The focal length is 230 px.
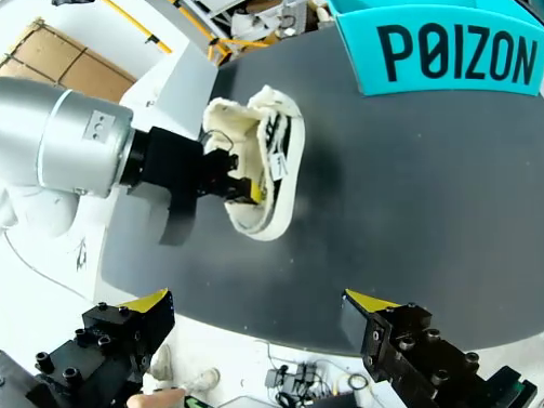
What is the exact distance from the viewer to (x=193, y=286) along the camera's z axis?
0.36 meters

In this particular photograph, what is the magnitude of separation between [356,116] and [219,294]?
0.35m

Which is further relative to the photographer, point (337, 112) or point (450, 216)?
point (337, 112)

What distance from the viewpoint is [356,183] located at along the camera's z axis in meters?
0.29

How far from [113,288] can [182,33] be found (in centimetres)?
216.7

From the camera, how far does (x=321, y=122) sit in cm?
35.3

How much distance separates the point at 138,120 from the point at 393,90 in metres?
0.51

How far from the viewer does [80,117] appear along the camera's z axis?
129mm

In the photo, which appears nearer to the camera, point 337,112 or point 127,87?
point 337,112

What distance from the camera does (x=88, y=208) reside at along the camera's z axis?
1.13m

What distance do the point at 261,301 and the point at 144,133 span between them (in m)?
0.25

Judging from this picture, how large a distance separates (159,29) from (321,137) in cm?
223.4

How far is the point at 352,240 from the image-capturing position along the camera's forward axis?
0.27 m

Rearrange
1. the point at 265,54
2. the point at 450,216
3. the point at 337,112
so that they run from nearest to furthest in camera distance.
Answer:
1. the point at 450,216
2. the point at 337,112
3. the point at 265,54

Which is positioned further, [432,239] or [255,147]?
[255,147]

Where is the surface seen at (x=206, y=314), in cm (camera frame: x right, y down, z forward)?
(-10.5, 17.7, 32.7)

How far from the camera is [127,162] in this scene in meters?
0.18

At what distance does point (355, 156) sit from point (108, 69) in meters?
1.76

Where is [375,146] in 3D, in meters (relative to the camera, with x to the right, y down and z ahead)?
(0.147, -0.082, 0.294)

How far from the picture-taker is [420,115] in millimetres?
273

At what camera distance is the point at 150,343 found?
0.07 metres

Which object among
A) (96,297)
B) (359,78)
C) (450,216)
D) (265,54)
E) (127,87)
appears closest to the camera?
(450,216)

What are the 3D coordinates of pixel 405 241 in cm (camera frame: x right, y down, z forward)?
(15.7, 4.2, 23.4)
